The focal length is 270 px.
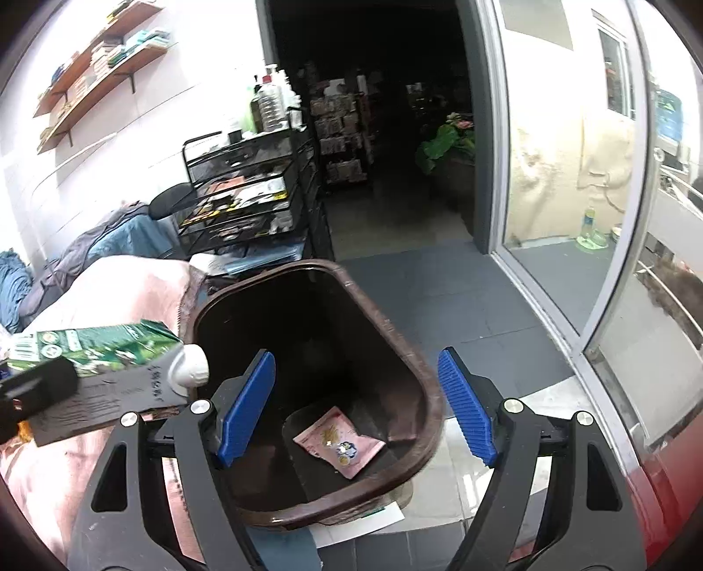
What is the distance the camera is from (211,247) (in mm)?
634

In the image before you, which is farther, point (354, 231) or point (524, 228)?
point (354, 231)

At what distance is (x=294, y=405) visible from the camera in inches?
18.81

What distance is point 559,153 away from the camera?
105.8 centimetres

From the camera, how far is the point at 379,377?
0.314 m

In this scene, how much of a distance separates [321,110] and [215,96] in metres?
2.062

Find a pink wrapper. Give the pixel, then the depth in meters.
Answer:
(338, 444), 0.412 meters

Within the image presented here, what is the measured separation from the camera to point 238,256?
0.754m

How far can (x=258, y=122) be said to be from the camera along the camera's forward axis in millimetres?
659

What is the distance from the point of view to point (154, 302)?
0.976 ft

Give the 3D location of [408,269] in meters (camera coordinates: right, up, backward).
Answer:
(0.284, 0.078, -1.463)

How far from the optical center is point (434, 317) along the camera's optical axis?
3.693 feet

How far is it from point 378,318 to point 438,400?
0.343 feet

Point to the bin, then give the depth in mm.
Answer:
(404, 360), 219 mm

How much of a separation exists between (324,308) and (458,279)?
109.6 centimetres

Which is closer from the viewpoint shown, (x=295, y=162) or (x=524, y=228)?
(x=295, y=162)

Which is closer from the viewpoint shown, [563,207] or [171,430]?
[171,430]

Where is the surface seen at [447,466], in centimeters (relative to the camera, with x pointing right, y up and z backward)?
(25.8, -51.8, -60.8)

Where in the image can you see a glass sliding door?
[549,176]

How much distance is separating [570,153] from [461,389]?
1.714 meters
